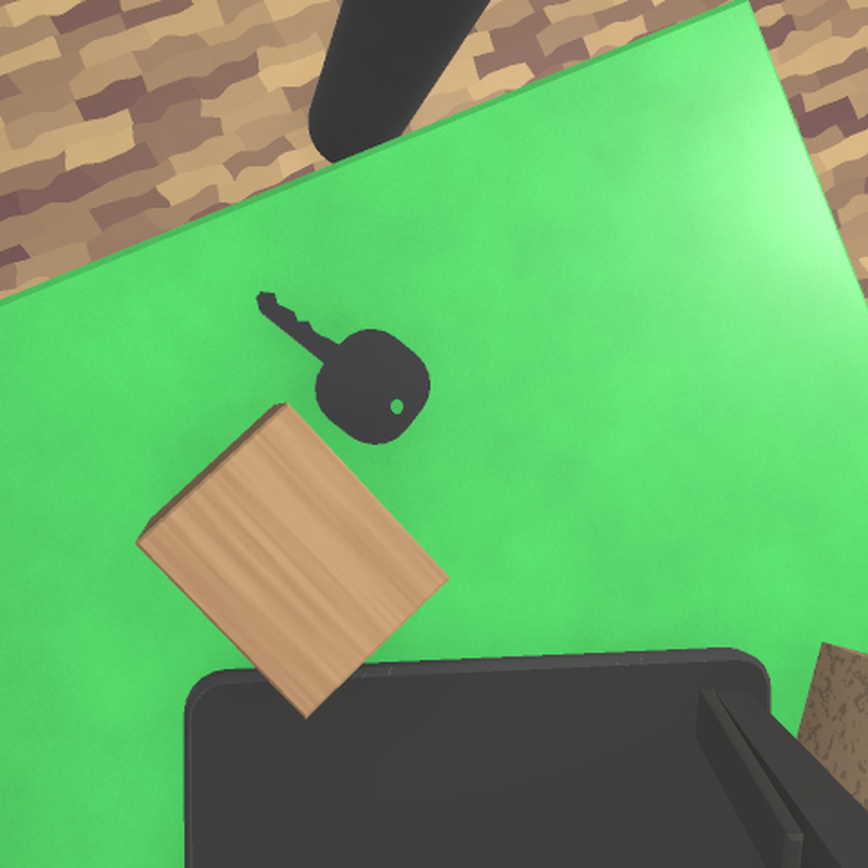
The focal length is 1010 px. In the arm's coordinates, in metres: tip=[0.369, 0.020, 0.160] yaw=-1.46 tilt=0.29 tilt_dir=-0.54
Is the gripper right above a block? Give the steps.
Block: pixel (292, 557)
Where the gripper would land: (274, 591)
Gap right in the picture ≈ 0.004 m
Gap up in the picture ≈ 0.007 m
Picture right, in the arm's axes = (cos(yaw), sin(yaw)) = (cos(-1.46), sin(-1.46)) = (0.111, -0.994)
Picture up, in the arm's axes = (-sin(yaw), cos(yaw)) = (0.994, 0.111)
Move = gap right × picture right + gap up × picture up = 0.004 × (0.111, -0.994) + 0.007 × (0.994, 0.111) = (0.007, -0.003) m
New position = tip + move = (0.369, 0.020) + (0.007, -0.003) = (0.376, 0.017) m
Length of the move = √(0.007² + (-0.003)²) = 0.008 m
Lined up (within 0.02 m)? 0.008 < 0.02, so yes
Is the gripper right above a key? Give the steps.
Key: pixel (358, 377)
Where the gripper would land: (274, 591)
Gap right in the picture ≈ 0.025 m
Gap up in the picture ≈ 0.046 m
Picture right, in the arm's axes = (cos(yaw), sin(yaw)) = (cos(-1.46), sin(-1.46)) = (0.111, -0.994)
Picture up, in the arm's axes = (-sin(yaw), cos(yaw)) = (0.994, 0.111)
Move = gap right × picture right + gap up × picture up = 0.025 × (0.111, -0.994) + 0.046 × (0.994, 0.111) = (0.048, -0.020) m
New position = tip + move = (0.369, 0.020) + (0.048, -0.020) = (0.417, 0.000) m
Length of the move = √(0.048² + (-0.020)²) = 0.052 m
Lined up (within 0.02 m)? 0.052 ≥ 0.02, so no
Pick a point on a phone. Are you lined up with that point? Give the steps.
Phone: pixel (469, 765)
Where the gripper would land: (274, 591)
Gap right in the picture ≈ 0.052 m
Gap up in the picture ≈ -0.055 m
Picture right, in the arm's axes = (cos(yaw), sin(yaw)) = (cos(-1.46), sin(-1.46)) = (0.111, -0.994)
Picture up, in the arm's axes = (-sin(yaw), cos(yaw)) = (0.994, 0.111)
Move = gap right × picture right + gap up × picture up = 0.052 × (0.111, -0.994) + (-0.055) × (0.994, 0.111) = (-0.049, -0.058) m
New position = tip + move = (0.369, 0.020) + (-0.049, -0.058) = (0.320, -0.038) m
Length of the move = √((-0.049)² + (-0.058)²) = 0.076 m
Lined up (within 0.02 m)? 0.076 ≥ 0.02, so no
